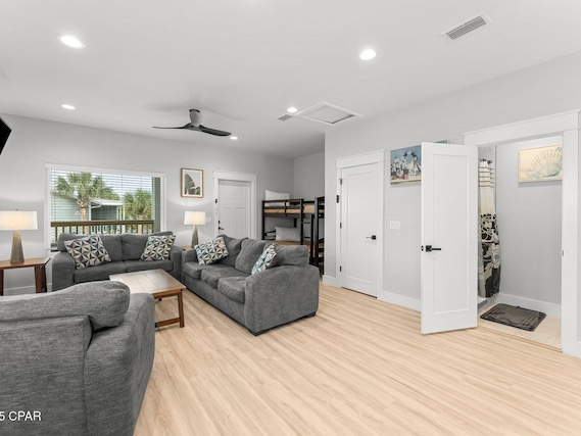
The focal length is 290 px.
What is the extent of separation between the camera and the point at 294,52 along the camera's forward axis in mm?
2595

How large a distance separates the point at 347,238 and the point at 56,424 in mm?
3985

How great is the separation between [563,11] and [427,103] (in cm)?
160

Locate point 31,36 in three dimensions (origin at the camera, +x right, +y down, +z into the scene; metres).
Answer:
(-2.12, -1.49, 2.37)

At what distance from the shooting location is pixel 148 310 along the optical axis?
6.86ft

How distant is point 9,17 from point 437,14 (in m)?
3.16

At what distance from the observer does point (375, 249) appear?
14.1 feet

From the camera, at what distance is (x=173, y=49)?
2548mm

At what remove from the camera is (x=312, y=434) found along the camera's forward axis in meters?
1.64

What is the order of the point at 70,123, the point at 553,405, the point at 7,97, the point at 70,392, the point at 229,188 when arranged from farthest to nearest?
1. the point at 229,188
2. the point at 70,123
3. the point at 7,97
4. the point at 553,405
5. the point at 70,392

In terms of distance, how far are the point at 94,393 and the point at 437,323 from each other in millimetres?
2990

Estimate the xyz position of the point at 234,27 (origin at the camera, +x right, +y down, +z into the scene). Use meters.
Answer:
(-0.44, -1.49, 2.24)

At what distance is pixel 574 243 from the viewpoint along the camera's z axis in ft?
8.27

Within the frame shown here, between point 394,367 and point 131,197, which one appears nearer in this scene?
point 394,367

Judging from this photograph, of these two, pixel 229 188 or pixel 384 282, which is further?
pixel 229 188

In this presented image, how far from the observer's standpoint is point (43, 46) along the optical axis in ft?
8.26

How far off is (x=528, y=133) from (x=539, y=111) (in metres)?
0.21

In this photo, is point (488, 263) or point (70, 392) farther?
point (488, 263)

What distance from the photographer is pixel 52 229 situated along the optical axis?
4720mm

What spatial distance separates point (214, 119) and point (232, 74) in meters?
1.61

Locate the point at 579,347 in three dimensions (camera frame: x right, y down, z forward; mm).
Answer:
(2541, 1138, 2483)

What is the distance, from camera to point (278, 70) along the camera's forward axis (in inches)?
115

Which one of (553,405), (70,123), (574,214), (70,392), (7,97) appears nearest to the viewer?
(70,392)
